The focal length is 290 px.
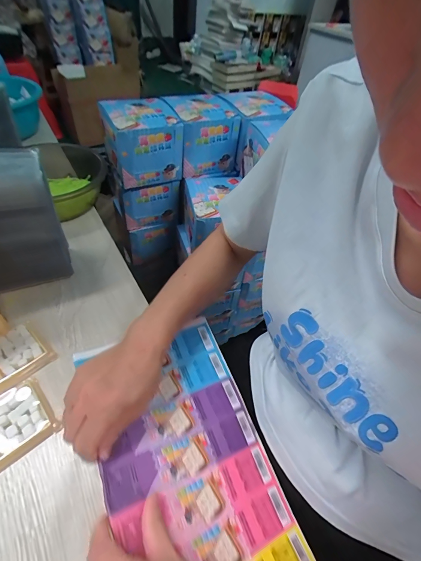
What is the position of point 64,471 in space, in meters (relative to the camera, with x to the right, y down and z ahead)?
(-0.158, 0.207, 0.315)

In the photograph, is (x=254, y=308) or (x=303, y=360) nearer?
(x=303, y=360)

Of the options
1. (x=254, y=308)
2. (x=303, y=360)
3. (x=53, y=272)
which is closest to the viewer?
(x=303, y=360)

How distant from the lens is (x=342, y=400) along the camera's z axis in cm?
23.4

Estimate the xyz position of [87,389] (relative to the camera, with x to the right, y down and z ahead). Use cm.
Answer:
(-11.8, 10.5, 27.9)

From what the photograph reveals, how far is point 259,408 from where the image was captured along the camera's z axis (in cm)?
36.9

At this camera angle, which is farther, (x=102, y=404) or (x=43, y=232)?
(x=43, y=232)

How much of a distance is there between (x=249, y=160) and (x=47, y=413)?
2.057ft

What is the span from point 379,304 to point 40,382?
0.393 m

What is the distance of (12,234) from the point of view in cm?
40.9

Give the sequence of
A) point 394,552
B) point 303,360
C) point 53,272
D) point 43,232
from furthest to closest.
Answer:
point 53,272
point 43,232
point 394,552
point 303,360

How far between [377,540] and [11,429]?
40.2 centimetres

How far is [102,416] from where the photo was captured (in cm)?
26.5

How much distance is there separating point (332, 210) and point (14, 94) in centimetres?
102.0

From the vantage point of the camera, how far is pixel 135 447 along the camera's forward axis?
29.6 centimetres

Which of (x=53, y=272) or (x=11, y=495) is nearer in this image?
(x=11, y=495)

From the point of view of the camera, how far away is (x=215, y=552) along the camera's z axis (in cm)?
26.4

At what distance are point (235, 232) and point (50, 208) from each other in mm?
261

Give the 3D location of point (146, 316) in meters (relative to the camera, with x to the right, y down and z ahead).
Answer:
(-0.076, 0.043, 0.346)

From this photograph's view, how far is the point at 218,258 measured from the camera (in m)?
0.395

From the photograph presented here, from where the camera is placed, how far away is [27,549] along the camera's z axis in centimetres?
27.5

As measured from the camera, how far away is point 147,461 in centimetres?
29.2

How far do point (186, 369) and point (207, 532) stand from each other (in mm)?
160
